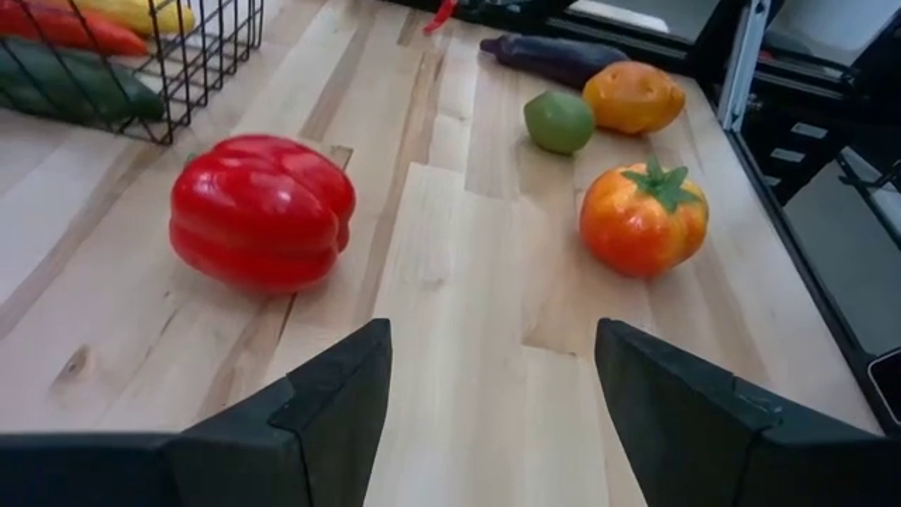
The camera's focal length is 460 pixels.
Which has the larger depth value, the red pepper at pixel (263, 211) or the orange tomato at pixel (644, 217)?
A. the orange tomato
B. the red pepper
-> A
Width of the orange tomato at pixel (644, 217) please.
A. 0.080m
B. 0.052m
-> A
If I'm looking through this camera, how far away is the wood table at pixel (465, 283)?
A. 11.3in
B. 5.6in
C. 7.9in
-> A
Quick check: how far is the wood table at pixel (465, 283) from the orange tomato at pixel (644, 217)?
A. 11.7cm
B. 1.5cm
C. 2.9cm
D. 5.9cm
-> A
